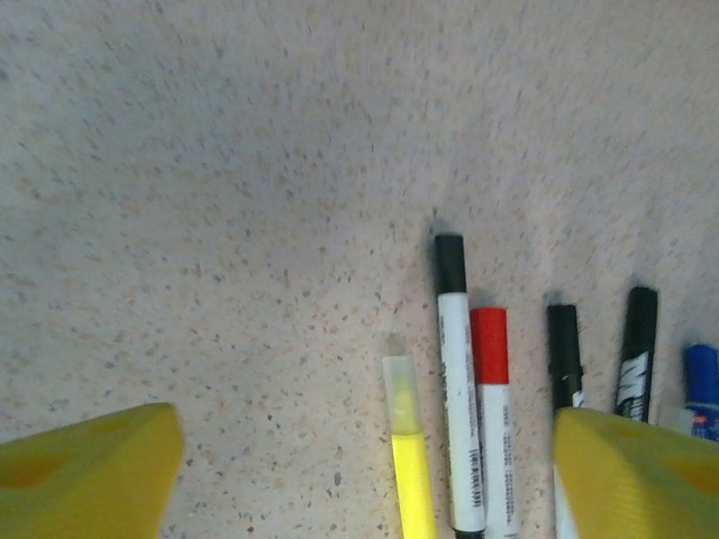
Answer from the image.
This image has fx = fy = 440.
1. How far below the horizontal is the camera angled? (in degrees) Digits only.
71
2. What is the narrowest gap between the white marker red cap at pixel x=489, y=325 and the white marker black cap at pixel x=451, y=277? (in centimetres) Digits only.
1.1
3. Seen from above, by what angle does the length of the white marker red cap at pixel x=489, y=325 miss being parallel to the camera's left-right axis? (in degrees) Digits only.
90
